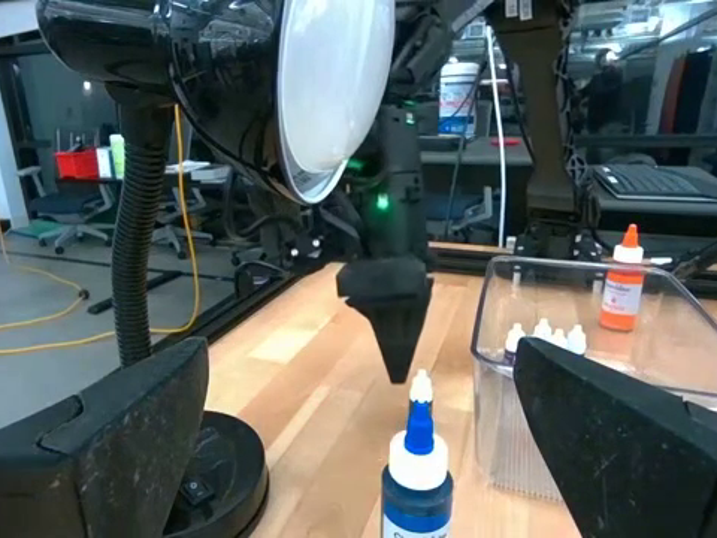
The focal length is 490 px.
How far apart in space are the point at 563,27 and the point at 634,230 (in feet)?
0.760

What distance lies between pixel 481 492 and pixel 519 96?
1.493ft

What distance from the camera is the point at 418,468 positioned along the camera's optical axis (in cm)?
21.7

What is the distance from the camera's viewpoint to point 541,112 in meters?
0.587

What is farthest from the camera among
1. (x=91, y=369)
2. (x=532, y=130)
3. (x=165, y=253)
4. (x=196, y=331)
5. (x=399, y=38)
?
(x=165, y=253)

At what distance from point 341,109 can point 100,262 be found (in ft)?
9.025

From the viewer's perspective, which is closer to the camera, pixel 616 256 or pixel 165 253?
pixel 616 256

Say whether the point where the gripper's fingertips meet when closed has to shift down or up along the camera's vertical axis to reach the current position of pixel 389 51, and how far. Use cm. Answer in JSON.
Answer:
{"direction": "up", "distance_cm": 12.1}

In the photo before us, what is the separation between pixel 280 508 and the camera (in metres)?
0.311

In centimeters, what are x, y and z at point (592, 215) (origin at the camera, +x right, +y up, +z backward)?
(31.4, 7.1, -67.7)

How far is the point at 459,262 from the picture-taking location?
0.771 metres

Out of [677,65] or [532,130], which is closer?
[532,130]

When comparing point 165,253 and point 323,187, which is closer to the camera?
point 323,187

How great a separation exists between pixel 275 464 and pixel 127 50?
11.17 inches

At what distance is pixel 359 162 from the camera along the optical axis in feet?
1.084

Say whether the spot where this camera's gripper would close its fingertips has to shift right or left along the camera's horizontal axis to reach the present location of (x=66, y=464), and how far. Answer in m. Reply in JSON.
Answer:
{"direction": "left", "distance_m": 0.036}

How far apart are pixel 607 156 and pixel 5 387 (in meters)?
3.024

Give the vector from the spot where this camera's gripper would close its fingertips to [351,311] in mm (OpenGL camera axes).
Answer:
(-12, -34, -508)

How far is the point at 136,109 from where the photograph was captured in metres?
0.226

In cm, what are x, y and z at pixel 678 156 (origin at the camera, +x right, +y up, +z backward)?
(174.5, 61.6, -277.1)

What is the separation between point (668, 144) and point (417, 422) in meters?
3.117

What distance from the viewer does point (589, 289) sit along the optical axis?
0.483m

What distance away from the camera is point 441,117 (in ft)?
3.616

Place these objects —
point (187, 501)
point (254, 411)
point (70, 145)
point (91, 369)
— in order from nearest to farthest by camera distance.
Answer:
point (187, 501), point (254, 411), point (91, 369), point (70, 145)

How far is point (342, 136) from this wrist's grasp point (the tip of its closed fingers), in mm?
124

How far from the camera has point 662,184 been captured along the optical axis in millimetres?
954

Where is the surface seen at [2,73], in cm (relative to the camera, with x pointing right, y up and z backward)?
(-245.8, 134.6, -313.9)
